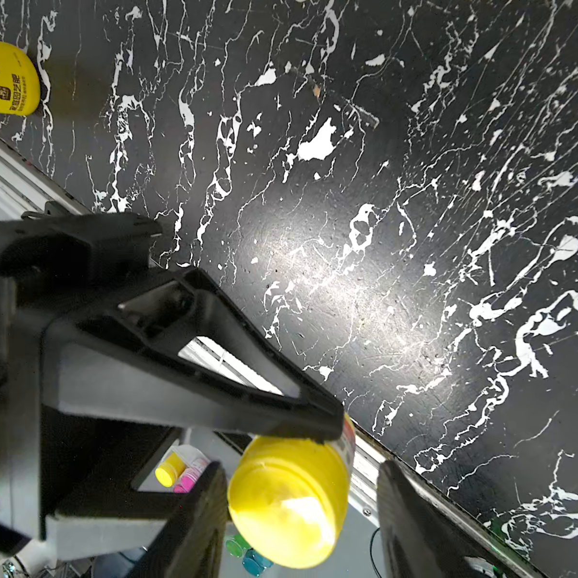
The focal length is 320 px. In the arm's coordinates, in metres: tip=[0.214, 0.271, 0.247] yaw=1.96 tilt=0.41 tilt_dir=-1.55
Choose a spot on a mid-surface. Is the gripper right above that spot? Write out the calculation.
Mid-surface: at (456, 251)
Spot straight below the gripper: (306, 478)
Gap right in the picture: about 0.043 m
Gap up in the picture: about 0.025 m
Picture right, in the arm's axes = (cos(yaw), sin(yaw)) = (cos(1.96), sin(1.96)) = (-0.379, 0.925)
Picture up, in the arm's axes = (-sin(yaw), cos(yaw)) = (-0.925, -0.379)
Move = gap right * picture right + gap up * picture up = 0.043 * (-0.379, 0.925) + 0.025 * (-0.925, -0.379) = (-0.039, 0.030) m
Goal = tip + move = (0.214, 0.271) + (-0.039, 0.030) = (0.175, 0.301) m
Length of the move = sqrt((-0.039)^2 + 0.030^2) = 0.049 m
Lined up (within 0.02 m)? 0.049 >= 0.02, so no
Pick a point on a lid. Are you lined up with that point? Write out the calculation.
Lid: at (285, 502)
Spot straight below the gripper: (306, 478)
Gap right in the picture: about -0.001 m
Gap up in the picture: about 0.002 m
Picture right, in the arm's axes = (cos(yaw), sin(yaw)) = (cos(1.96), sin(1.96)) = (-0.379, 0.925)
Picture up, in the arm's axes = (-sin(yaw), cos(yaw)) = (-0.925, -0.379)
Move = gap right * picture right + gap up * picture up = -0.001 * (-0.379, 0.925) + 0.002 * (-0.925, -0.379) = (-0.001, -0.002) m
Goal = tip + move = (0.214, 0.271) + (-0.001, -0.002) = (0.213, 0.269) m
Length of the move = sqrt((-0.001)^2 + (-0.002)^2) = 0.002 m
Lined up (within 0.02 m)? 0.002 < 0.02, so yes
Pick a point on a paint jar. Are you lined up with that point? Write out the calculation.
Paint jar: at (348, 439)
Spot straight below the gripper: (306, 478)
Gap right in the picture: about 0.008 m
Gap up in the picture: about 0.003 m
Picture right, in the arm's axes = (cos(yaw), sin(yaw)) = (cos(1.96), sin(1.96)) = (-0.379, 0.925)
Picture up, in the arm's axes = (-sin(yaw), cos(yaw)) = (-0.925, -0.379)
Move = gap right * picture right + gap up * picture up = 0.008 * (-0.379, 0.925) + 0.003 * (-0.925, -0.379) = (-0.006, 0.006) m
Goal = tip + move = (0.214, 0.271) + (-0.006, 0.006) = (0.208, 0.277) m
Length of the move = sqrt((-0.006)^2 + 0.006^2) = 0.008 m
Lined up (within 0.02 m)? 0.008 < 0.02, so yes
